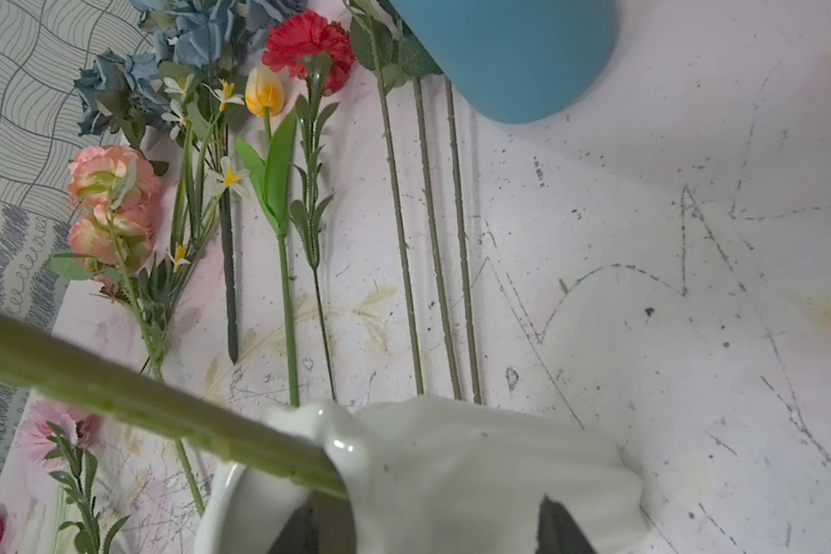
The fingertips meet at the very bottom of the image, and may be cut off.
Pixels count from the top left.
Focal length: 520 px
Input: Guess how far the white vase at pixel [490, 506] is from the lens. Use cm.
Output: about 12.8 centimeters
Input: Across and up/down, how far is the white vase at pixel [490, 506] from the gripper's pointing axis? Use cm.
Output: right 1.6 centimeters, down 2.5 centimeters
